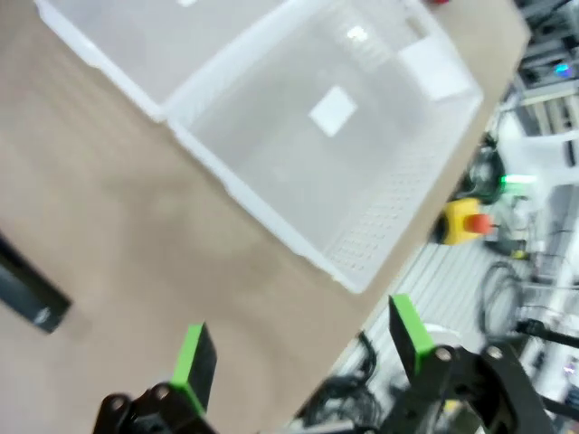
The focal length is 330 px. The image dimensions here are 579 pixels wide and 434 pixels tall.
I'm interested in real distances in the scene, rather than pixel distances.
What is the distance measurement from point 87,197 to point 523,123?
2658mm

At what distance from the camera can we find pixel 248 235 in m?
0.310

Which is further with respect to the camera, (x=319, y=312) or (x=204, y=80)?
(x=319, y=312)

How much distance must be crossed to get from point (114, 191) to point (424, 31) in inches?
14.61

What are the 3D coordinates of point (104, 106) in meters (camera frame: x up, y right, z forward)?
(0.105, -0.169, 0.253)

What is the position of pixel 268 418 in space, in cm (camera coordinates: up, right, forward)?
(-22.2, -2.5, 32.5)

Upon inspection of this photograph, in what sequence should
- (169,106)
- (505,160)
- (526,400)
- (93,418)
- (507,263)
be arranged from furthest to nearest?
(507,263)
(505,160)
(93,418)
(169,106)
(526,400)

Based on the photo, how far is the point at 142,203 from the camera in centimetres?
27.1

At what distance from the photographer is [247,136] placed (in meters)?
0.304

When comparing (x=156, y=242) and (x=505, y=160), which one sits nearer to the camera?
(x=156, y=242)

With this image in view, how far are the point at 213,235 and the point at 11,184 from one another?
8.01 inches

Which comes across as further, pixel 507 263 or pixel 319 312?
pixel 507 263

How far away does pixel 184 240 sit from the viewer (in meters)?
0.287

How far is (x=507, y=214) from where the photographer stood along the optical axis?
0.655m

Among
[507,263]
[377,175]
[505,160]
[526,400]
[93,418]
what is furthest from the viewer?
[507,263]

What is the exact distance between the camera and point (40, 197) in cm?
23.3

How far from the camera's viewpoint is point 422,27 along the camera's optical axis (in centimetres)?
31.2

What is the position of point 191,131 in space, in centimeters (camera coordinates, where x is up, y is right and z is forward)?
(8.2, -9.0, 28.4)

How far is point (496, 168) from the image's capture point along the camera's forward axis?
62.1 centimetres

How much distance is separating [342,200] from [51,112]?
1.010 feet

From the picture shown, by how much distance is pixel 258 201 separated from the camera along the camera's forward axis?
0.237 m

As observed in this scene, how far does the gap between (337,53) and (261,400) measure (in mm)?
396

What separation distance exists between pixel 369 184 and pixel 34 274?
35.4cm
